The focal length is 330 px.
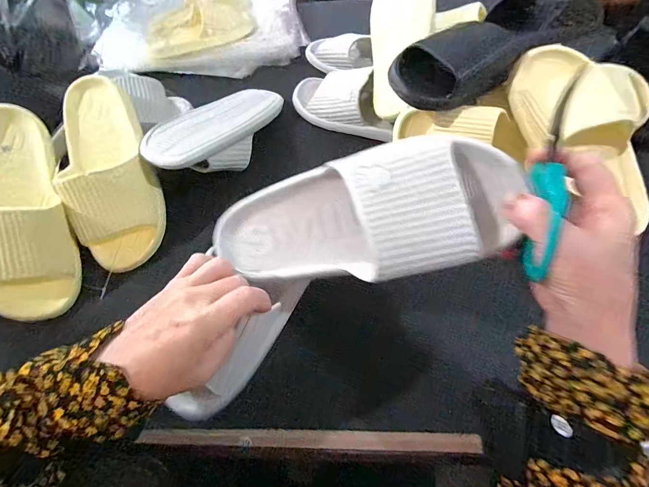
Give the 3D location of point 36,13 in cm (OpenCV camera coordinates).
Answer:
(-54.1, -43.2, 57.4)

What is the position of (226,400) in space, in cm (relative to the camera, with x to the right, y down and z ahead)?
(-9.2, 14.5, 30.4)

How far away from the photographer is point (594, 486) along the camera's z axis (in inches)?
9.45

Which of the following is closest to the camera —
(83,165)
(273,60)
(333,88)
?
(83,165)

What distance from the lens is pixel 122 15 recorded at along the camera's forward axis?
691 millimetres

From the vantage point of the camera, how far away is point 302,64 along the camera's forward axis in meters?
0.675

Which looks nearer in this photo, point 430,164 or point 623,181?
point 430,164

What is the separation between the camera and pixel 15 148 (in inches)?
15.49

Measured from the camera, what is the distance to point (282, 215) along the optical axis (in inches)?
12.01

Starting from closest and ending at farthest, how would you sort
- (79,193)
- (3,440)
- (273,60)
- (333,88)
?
1. (3,440)
2. (79,193)
3. (333,88)
4. (273,60)

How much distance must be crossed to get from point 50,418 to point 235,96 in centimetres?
50.8

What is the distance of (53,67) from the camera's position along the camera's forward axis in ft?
1.944

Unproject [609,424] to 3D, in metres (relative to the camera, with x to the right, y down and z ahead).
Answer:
(0.184, 0.117, 0.227)

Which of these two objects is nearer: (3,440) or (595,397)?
(3,440)

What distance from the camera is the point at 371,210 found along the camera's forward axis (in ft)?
0.778

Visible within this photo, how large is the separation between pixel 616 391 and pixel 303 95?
555mm

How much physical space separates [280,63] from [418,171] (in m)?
0.551

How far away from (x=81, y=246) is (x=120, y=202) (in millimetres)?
79

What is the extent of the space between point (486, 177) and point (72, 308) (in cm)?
48.9

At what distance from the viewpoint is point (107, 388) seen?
0.209 metres

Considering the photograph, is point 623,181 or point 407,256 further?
point 623,181

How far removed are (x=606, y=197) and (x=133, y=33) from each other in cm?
88.0

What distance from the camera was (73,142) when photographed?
16.32 inches
